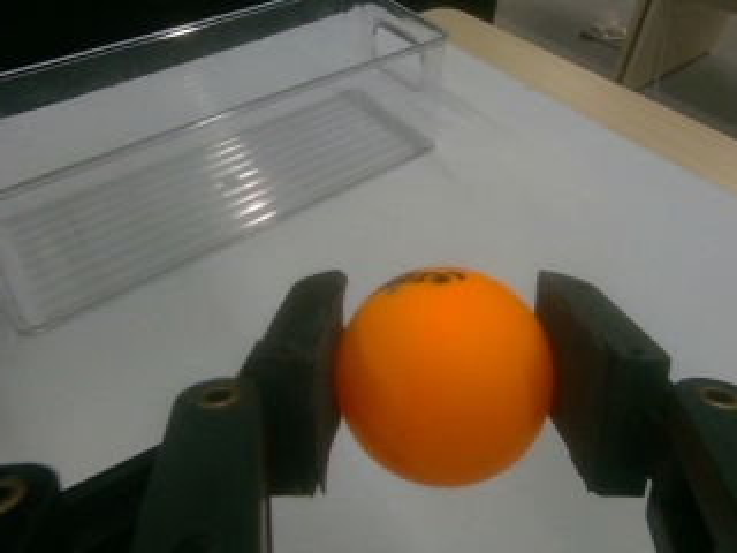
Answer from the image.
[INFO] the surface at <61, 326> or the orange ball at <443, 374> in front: The orange ball at <443, 374>
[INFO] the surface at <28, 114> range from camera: 26.5 centimetres
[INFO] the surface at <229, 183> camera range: 30.6 centimetres
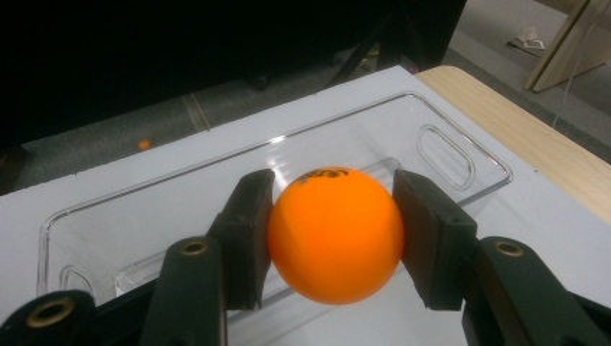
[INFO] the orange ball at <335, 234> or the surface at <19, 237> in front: The orange ball at <335, 234>
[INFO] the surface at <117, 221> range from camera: 19.4 centimetres
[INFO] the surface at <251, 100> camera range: 139.9 centimetres
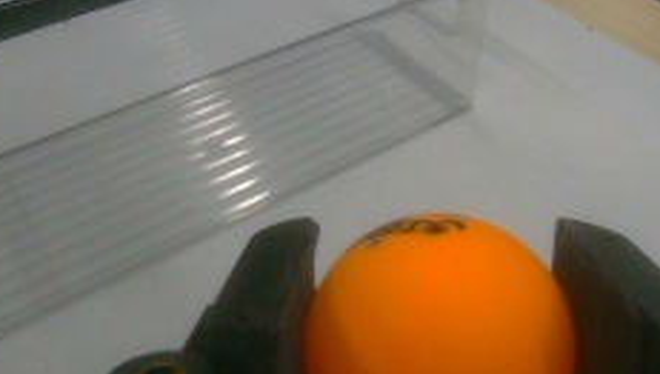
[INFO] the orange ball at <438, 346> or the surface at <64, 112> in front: The orange ball at <438, 346>
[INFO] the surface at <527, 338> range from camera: 7.3 centimetres
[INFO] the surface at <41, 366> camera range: 22.7 centimetres
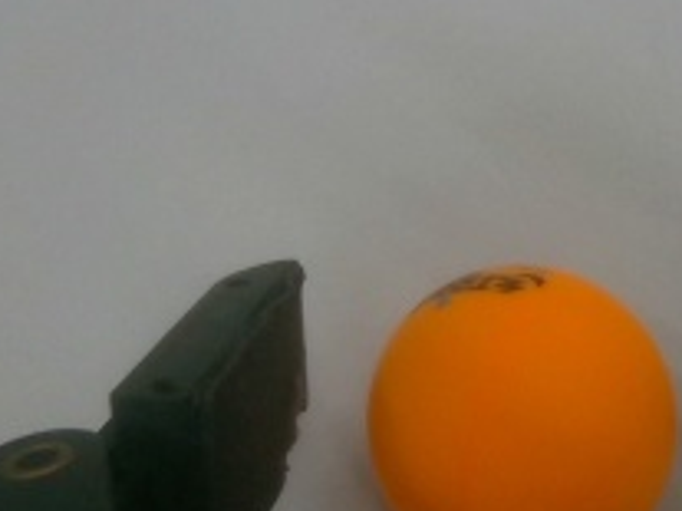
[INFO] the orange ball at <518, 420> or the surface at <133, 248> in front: The orange ball at <518, 420>
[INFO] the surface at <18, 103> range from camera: 16.0 centimetres
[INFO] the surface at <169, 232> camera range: 14.1 centimetres
